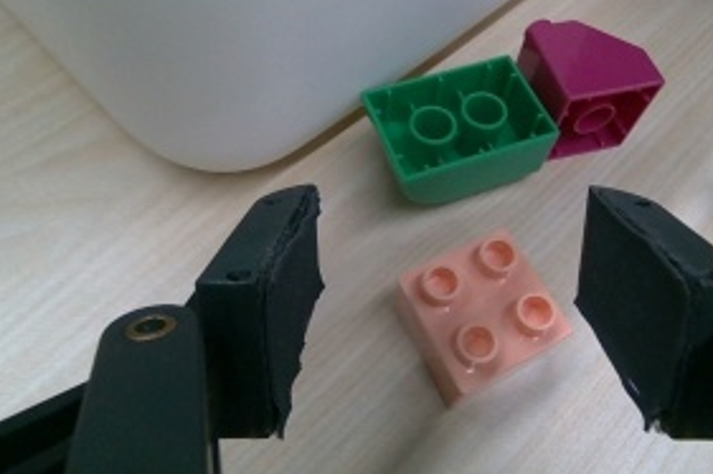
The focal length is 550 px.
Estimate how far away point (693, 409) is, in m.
0.08
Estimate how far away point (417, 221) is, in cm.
16.3
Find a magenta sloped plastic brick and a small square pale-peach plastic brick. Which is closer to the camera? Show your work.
Magenta sloped plastic brick: at (592, 87), depth ≈ 15.3 cm
Small square pale-peach plastic brick: at (483, 315), depth ≈ 13.0 cm
Comparison: 13.0 < 15.3
Answer: small square pale-peach plastic brick
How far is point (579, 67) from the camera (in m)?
0.16
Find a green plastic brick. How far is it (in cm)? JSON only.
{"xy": [460, 130], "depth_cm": 15.8}
